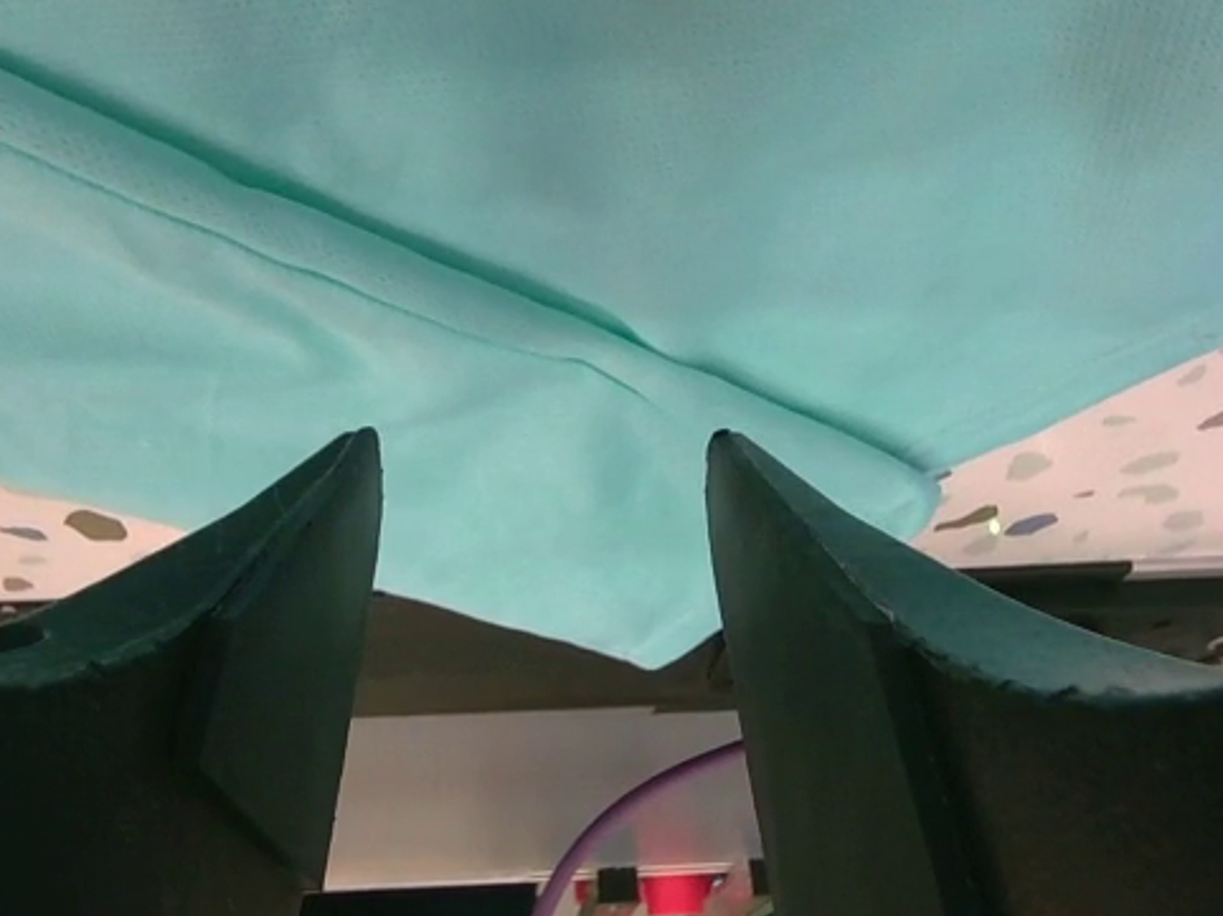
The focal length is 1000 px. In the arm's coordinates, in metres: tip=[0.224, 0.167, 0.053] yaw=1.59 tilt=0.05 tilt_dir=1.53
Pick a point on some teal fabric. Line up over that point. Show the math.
Teal fabric: pixel (544, 92)
Where the gripper would land: (530, 223)
Offset right in the picture ~ 0.003 m
Offset up in the picture ~ 0.030 m
Picture right, in the arm's axes = (cos(yaw), sin(yaw)) = (cos(1.59), sin(1.59)) = (-0.019, 1.000)
Picture up, in the arm's axes = (-sin(yaw), cos(yaw)) = (-1.000, -0.019)
Move = offset right * picture right + offset up * picture up = 0.003 * (-0.019, 1.000) + 0.030 * (-1.000, -0.019) = (-0.030, 0.002) m
Goal = tip + move = (0.224, 0.167) + (-0.030, 0.002) = (0.194, 0.169) m
Distance to move = sqrt((-0.030)**2 + 0.002**2) = 0.030 m
Lined up already (within 0.02 m)? 0.030 >= 0.02, so no
